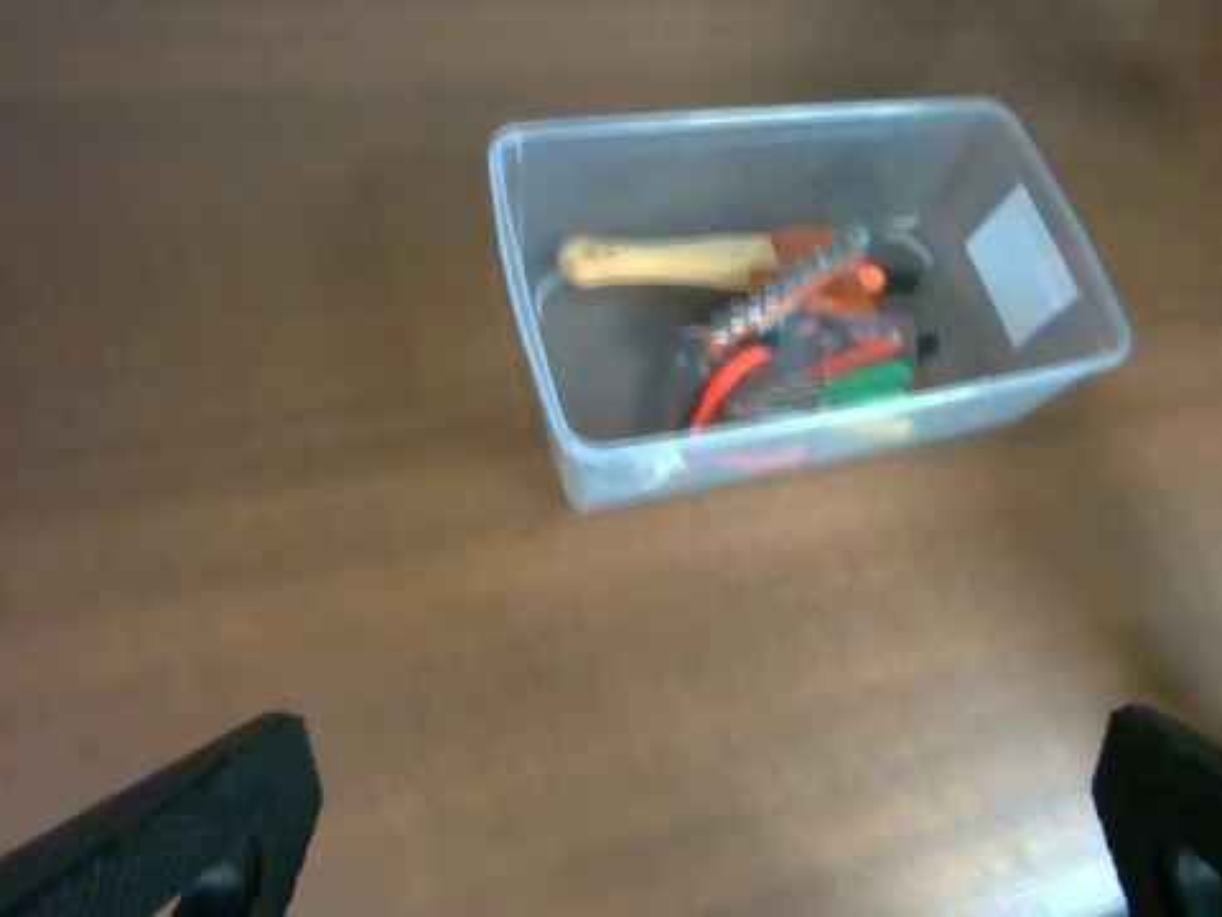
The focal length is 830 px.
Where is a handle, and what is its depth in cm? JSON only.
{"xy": [714, 258], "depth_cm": 49.0}
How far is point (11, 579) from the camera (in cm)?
37.1
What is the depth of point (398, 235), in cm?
48.6
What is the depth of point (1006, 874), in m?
0.413
